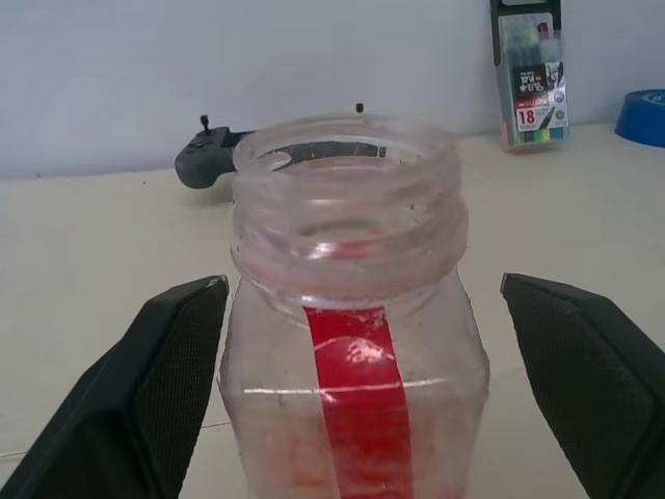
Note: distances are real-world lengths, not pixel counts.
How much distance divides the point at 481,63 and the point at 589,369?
1.766ft

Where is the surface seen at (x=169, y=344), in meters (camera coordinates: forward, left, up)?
(0.069, 0.028, -0.016)

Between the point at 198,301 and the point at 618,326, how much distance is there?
2.99 inches

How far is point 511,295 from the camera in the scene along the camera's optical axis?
0.097 m

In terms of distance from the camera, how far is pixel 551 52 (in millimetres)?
477

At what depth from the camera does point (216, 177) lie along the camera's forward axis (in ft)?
1.281

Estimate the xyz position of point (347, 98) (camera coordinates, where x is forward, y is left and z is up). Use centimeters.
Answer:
(51.0, -1.6, 18.9)

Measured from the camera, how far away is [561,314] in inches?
3.06

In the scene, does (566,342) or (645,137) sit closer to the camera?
(566,342)

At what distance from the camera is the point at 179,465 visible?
0.070 metres

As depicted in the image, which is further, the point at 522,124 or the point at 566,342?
the point at 522,124

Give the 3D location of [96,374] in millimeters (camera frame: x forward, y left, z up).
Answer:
(61, 36, -19)

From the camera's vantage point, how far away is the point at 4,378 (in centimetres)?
23.5

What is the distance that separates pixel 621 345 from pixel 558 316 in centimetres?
1.5

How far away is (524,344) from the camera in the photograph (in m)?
0.091

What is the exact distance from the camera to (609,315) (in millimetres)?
71

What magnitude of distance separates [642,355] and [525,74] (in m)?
0.495

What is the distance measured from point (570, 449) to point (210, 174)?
0.365 metres

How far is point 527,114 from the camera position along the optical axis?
473mm
